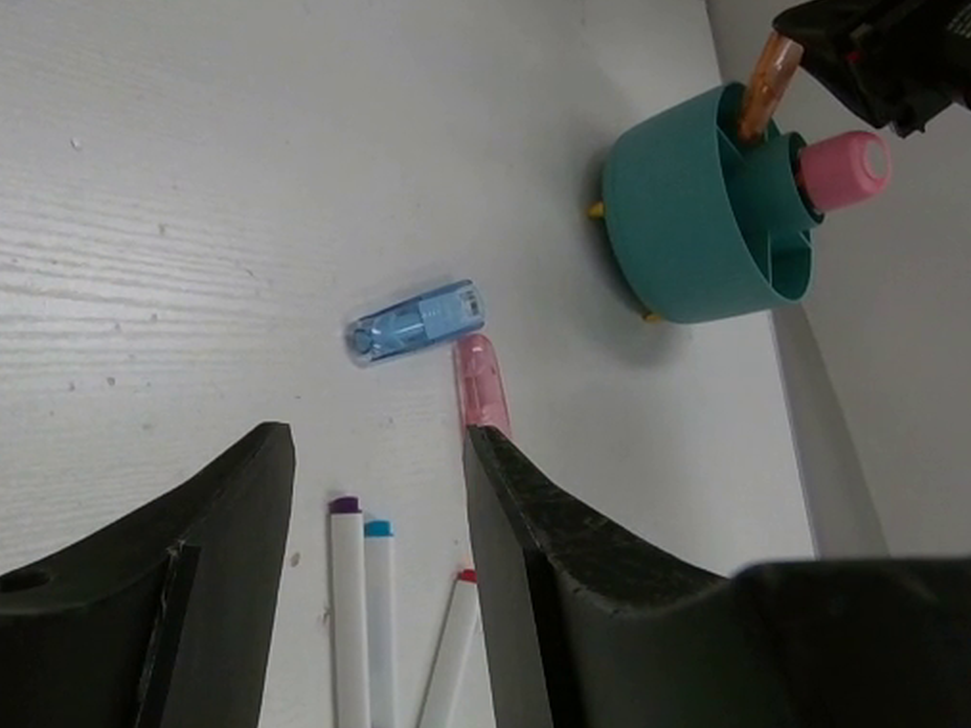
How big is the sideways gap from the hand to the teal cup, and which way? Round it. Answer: 18 centimeters to the right
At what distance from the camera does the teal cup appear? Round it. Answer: 44 centimeters
